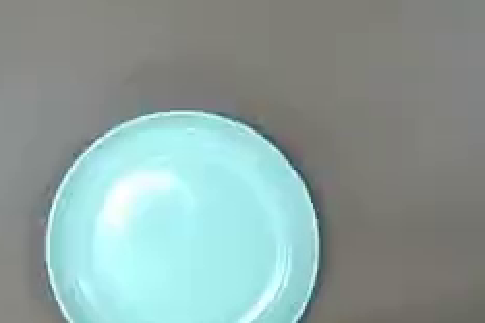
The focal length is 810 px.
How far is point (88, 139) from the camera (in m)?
0.604
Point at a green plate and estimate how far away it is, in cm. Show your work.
Pixel: (183, 226)
Endpoints: (46, 247), (318, 247)
Size in the image = 318 - 46 = 272 px
Actual size ≈ 20.0 cm
Depth = focal length * actual size / size in the image = 810 * 20.0 / 272 = 59.6 cm
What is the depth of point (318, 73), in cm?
59.7
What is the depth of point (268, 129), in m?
0.602
